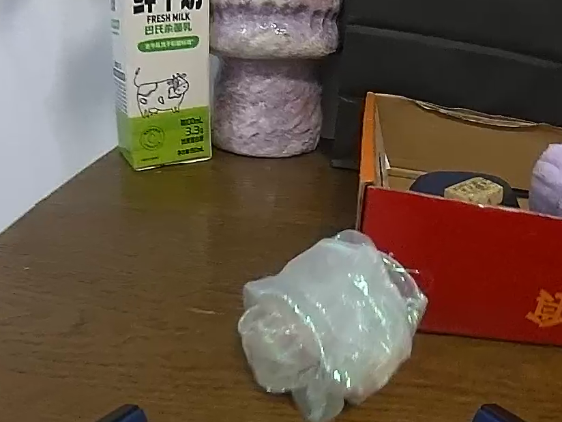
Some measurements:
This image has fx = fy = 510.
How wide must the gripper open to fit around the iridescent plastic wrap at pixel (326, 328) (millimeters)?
69 mm

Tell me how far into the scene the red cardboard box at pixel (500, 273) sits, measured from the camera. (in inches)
8.5 in

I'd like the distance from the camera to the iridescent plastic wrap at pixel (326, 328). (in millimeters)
166 mm

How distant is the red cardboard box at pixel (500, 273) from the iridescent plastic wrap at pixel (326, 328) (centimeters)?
9.6 cm

